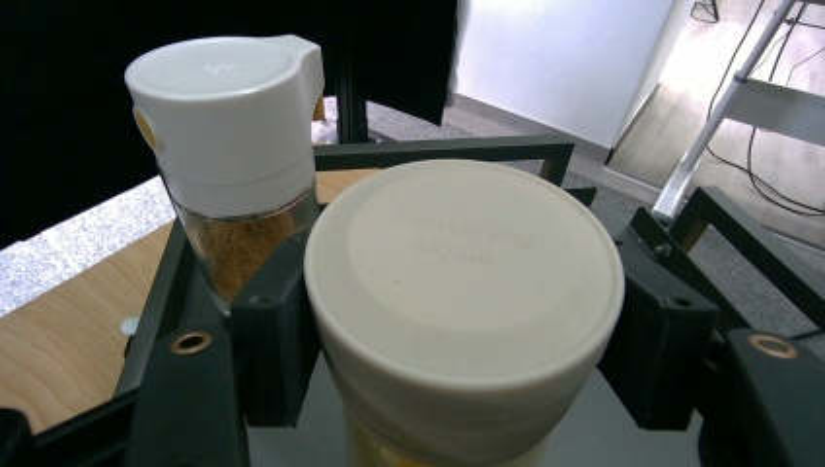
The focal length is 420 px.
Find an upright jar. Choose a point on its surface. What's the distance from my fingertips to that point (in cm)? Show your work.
Where the fingertips would meet: at (445, 258), depth ~ 11.2 cm
Upright jar: at (466, 292), depth ~ 6.5 cm
Forward = object depth - fingertip depth = 6.5 - 11.2 = -4.7 cm
Right of the fingertips ~ -0.1 cm
Down from the fingertips ~ 0.3 cm
Distance = sqrt(forward**2 + right**2 + down**2) = sqrt((-4.7)**2 + (-0.1)**2 + 0.3**2) = 4.7 cm
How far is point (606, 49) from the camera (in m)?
1.54
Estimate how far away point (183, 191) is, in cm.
14.9
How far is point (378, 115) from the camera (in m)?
2.00
